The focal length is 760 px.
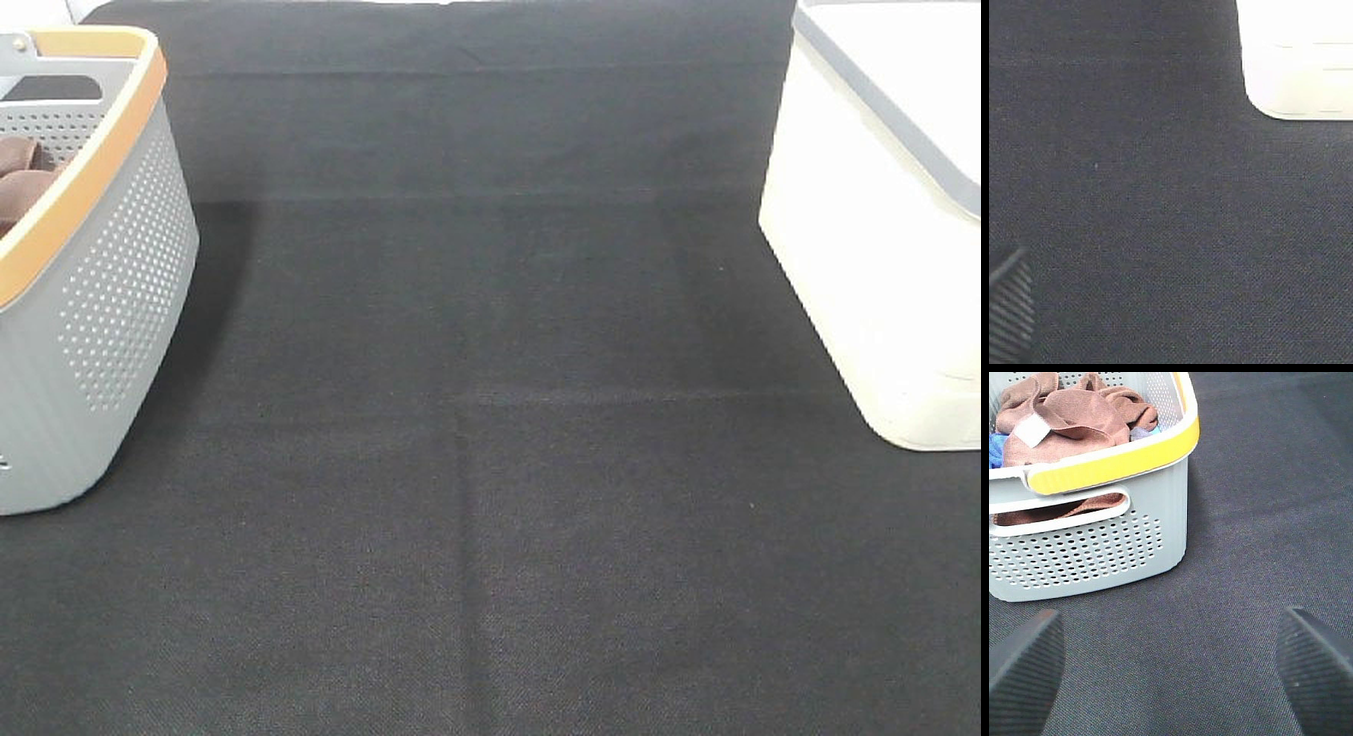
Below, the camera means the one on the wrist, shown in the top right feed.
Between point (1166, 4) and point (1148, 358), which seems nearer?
point (1148, 358)

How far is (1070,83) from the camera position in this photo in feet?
1.472

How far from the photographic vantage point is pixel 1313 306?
36.8 cm

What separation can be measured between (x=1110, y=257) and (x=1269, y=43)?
13.4 centimetres

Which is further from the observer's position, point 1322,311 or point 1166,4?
point 1166,4

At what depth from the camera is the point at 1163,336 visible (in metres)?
0.366

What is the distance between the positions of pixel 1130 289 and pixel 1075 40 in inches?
6.66

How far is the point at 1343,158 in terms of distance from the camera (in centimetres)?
40.8

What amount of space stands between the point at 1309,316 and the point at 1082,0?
9.84 inches

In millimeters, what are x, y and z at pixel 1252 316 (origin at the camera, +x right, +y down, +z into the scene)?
(40, 65, 368)

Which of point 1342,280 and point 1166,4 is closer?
point 1342,280

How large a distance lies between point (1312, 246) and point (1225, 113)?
94 millimetres

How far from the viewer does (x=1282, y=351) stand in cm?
35.8

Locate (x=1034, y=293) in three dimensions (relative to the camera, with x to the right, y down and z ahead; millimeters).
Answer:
(-66, 54, 381)

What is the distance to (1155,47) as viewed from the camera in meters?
0.460

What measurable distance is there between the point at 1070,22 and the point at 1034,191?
0.406 feet

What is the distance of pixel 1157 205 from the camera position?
1.318ft

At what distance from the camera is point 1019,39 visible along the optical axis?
47.1cm

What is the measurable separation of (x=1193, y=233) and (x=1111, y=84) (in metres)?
0.110

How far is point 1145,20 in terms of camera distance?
47.2 cm

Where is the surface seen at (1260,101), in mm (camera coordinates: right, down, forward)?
(50, -45, 422)
